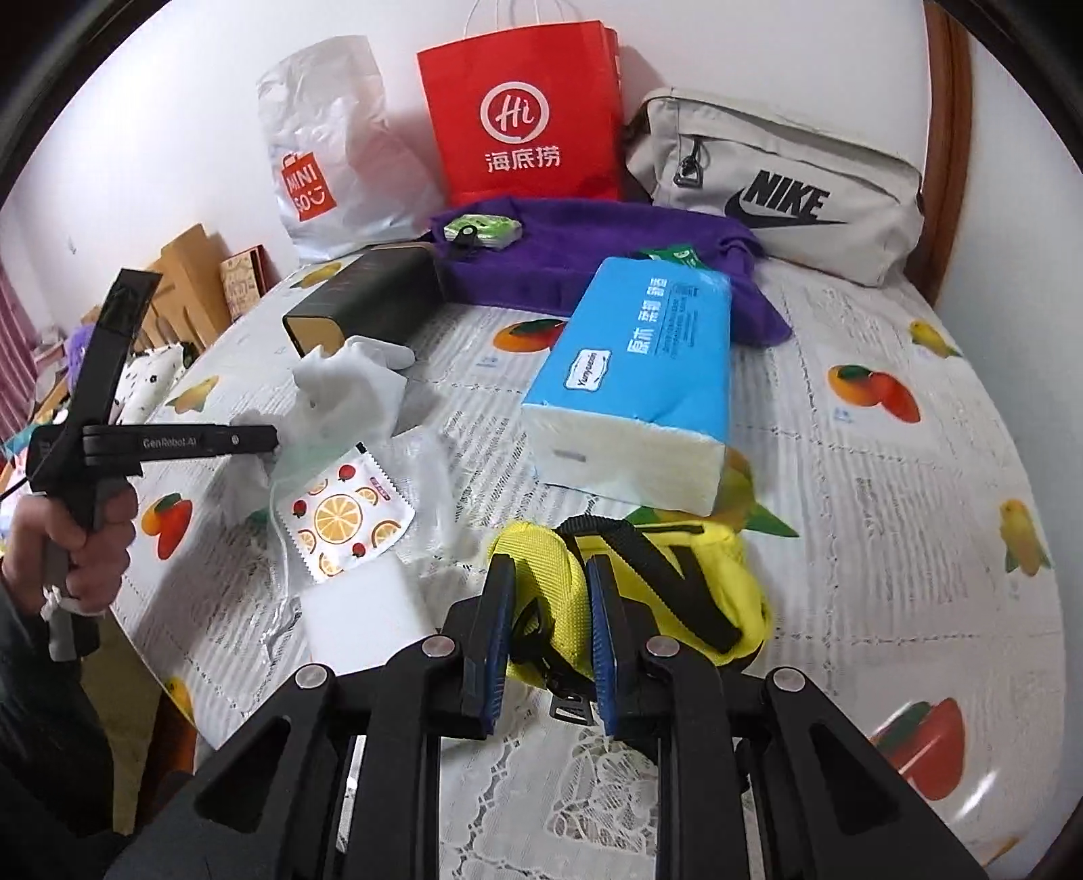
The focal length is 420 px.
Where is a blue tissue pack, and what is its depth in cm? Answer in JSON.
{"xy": [626, 411], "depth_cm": 16.3}
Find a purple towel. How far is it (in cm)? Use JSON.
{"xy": [547, 270], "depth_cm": 29.5}
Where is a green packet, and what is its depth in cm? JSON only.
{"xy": [498, 230], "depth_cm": 40.3}
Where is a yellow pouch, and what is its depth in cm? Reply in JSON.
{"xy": [686, 569], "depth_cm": 13.3}
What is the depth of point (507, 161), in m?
0.42
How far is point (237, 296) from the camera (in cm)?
72.9
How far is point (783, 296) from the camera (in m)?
0.32
